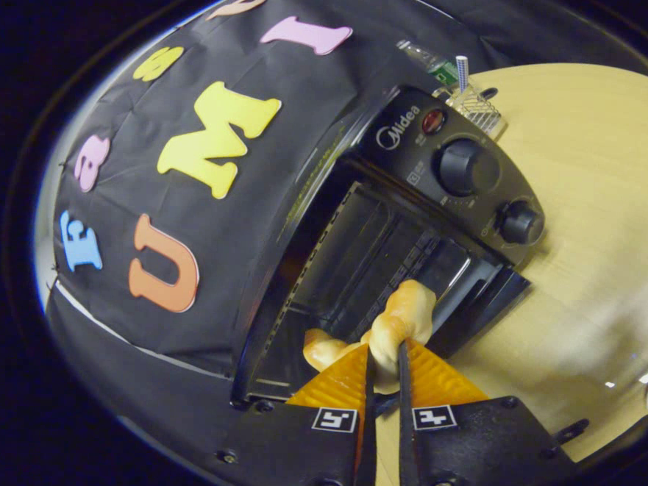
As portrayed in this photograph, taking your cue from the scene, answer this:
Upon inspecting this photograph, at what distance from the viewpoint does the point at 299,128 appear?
0.600 m

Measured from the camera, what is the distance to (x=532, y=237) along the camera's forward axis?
11.8 centimetres

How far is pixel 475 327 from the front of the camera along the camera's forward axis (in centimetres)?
16.4

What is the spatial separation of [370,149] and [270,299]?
114 mm

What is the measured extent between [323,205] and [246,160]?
24.01 inches

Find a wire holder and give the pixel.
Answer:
(474, 104)

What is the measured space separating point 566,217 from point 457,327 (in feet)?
0.568

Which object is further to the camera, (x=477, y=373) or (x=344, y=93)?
(x=344, y=93)

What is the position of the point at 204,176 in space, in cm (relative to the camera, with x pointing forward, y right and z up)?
(62.8, -38.1, 22.5)

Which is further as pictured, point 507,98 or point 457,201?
point 507,98

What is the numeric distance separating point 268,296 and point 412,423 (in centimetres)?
11.4

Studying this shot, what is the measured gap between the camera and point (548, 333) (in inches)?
4.59

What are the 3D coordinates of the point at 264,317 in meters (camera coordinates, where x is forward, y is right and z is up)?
(0.149, -0.042, -0.055)

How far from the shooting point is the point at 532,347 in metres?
0.125

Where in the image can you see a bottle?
(429, 59)

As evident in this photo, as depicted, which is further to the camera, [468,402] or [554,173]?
[554,173]

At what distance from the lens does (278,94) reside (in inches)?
21.85

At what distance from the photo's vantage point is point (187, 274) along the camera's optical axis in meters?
0.645

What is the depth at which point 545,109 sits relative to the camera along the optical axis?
17.6cm

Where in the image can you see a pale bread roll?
(402, 317)
